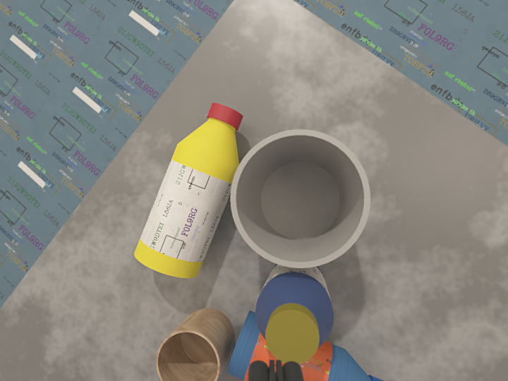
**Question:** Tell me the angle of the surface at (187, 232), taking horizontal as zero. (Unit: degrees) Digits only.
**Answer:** 30

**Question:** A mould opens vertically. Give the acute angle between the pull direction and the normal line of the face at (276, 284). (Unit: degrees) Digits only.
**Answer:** 63

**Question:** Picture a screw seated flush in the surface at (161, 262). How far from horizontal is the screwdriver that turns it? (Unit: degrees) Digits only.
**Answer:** 81

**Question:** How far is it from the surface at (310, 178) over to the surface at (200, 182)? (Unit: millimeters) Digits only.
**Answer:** 102

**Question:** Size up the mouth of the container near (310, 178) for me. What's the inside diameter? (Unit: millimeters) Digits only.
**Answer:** 83

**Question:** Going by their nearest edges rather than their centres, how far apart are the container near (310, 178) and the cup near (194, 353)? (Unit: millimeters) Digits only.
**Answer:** 87

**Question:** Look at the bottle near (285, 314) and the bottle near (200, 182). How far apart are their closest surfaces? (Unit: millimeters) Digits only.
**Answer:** 59

